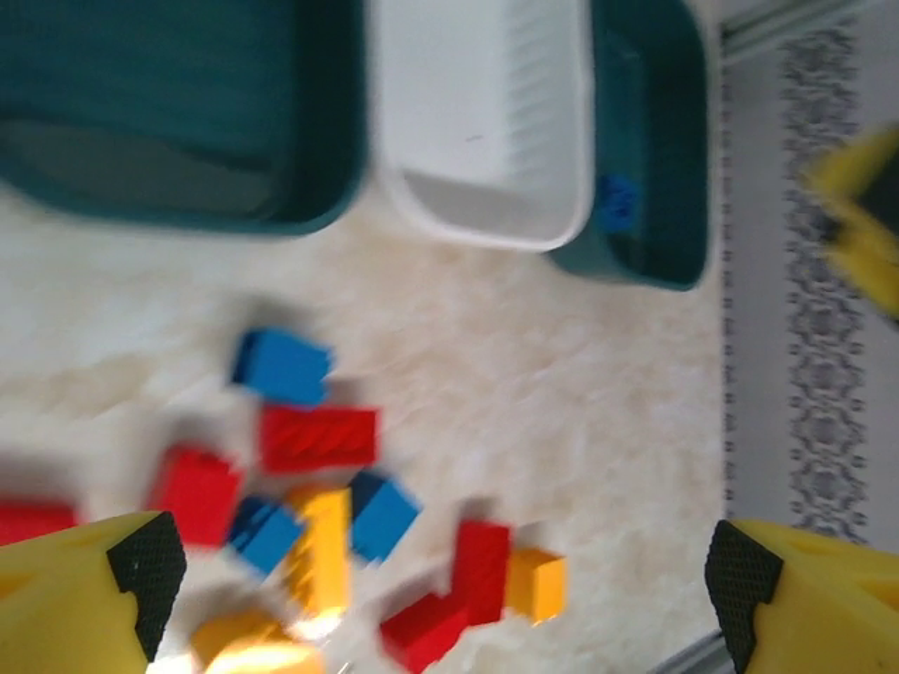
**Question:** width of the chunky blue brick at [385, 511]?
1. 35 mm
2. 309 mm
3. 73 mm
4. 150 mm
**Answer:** 1

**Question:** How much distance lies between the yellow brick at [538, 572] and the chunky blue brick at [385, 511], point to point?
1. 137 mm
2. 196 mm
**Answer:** 1

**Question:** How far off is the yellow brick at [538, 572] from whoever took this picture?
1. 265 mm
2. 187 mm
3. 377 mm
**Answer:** 3

